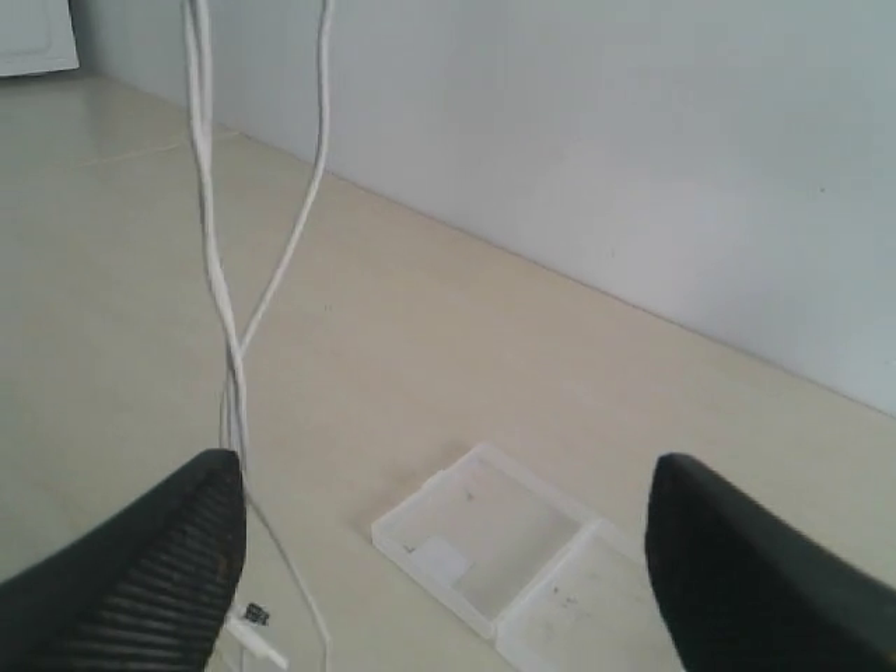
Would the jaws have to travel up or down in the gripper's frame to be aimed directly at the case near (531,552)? down
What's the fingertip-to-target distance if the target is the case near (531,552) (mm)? 324 mm
